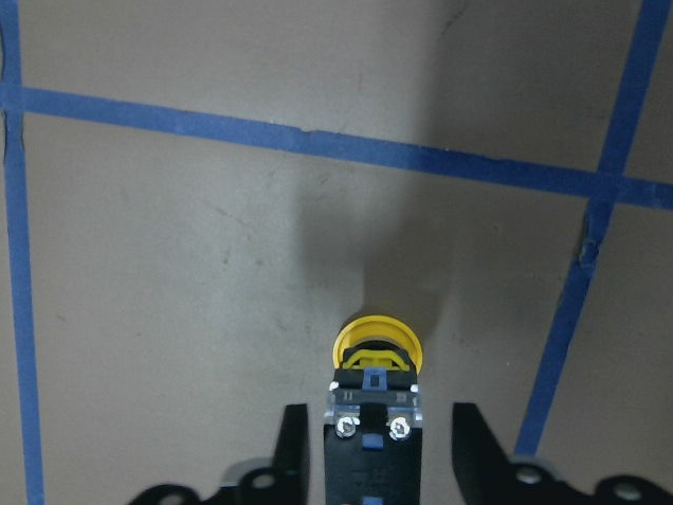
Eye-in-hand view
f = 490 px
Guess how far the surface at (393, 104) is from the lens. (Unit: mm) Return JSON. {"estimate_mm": 188}
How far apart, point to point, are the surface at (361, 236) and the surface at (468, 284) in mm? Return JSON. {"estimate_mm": 49}
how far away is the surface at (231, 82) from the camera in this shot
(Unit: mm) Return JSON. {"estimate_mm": 192}
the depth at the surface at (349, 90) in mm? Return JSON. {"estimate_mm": 188}
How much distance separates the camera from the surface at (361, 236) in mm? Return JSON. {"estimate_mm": 205}
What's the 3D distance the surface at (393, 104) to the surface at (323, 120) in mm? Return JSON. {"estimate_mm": 28}
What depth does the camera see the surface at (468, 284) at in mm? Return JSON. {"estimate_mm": 206}
